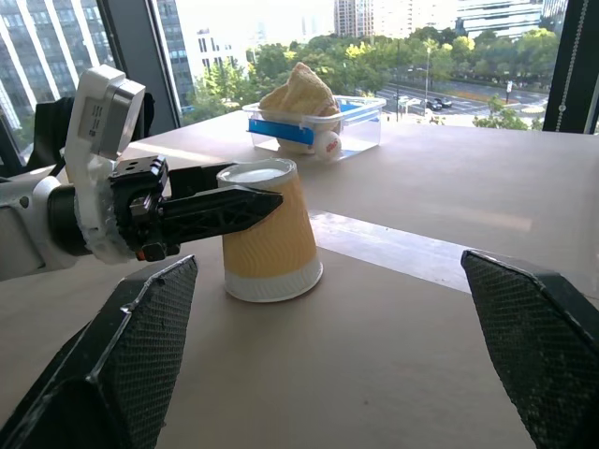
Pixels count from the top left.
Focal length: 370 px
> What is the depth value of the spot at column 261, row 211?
Looks like 232 mm.
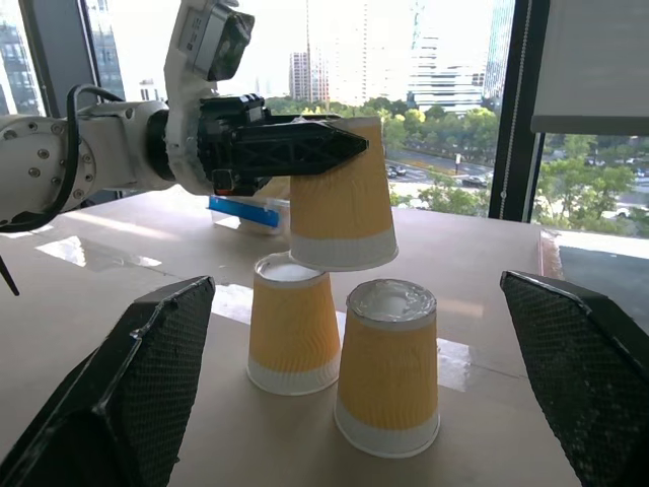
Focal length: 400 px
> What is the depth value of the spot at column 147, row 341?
Looks like 67 mm.
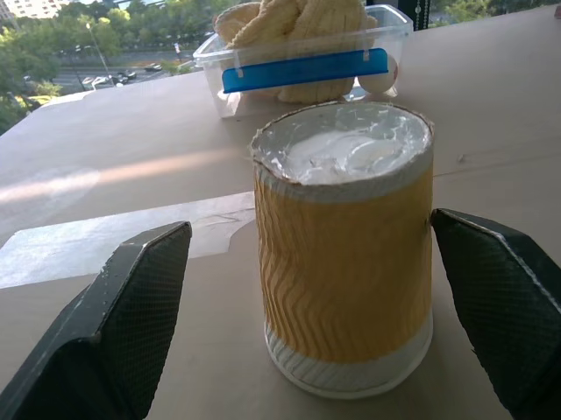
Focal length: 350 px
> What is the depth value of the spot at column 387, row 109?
Looks like 112 mm.
